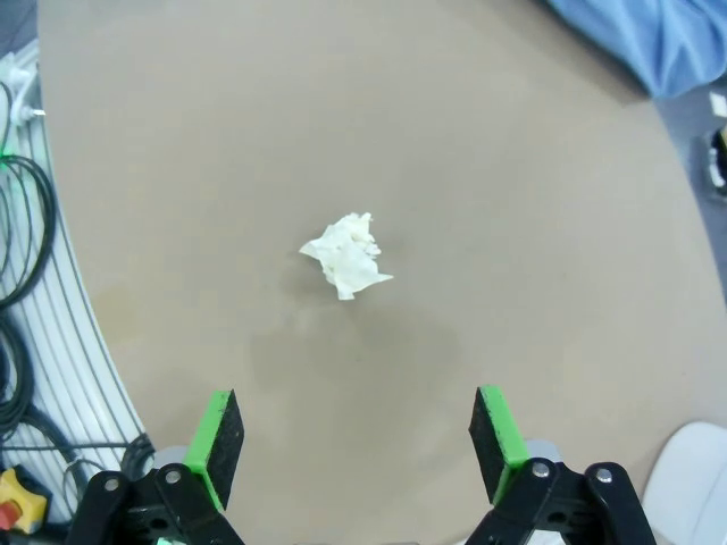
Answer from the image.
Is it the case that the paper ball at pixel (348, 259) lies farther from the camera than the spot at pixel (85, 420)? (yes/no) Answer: No
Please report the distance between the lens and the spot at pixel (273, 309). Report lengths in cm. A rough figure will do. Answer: 32
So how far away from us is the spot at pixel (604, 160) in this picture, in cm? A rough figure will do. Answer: 33
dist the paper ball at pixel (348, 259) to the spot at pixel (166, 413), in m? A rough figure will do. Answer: 0.20
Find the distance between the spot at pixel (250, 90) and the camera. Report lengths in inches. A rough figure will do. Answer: 13
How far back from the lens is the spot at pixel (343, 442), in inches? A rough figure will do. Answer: 13
